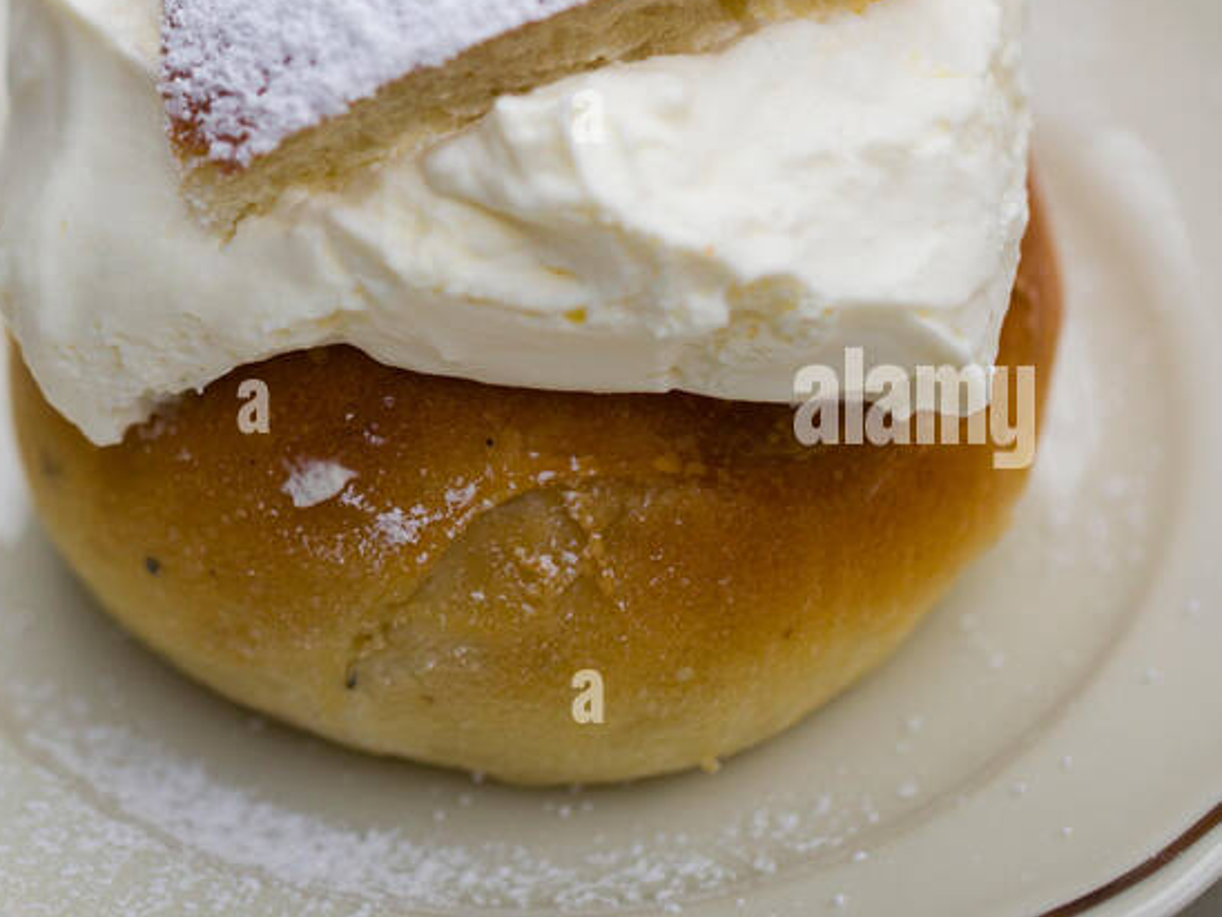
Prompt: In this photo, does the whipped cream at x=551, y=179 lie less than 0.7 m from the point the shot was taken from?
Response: yes

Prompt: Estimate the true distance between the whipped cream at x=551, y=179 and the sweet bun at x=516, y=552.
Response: approx. 0.036 m

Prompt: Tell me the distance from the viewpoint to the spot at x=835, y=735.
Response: approx. 0.387 m

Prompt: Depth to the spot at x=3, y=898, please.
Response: approx. 0.369 m

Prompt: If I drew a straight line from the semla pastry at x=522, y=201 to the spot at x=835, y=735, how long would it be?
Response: approx. 0.063 m

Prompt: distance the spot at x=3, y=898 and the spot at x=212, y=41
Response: approx. 0.075 m

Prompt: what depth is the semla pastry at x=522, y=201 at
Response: approx. 0.360 m

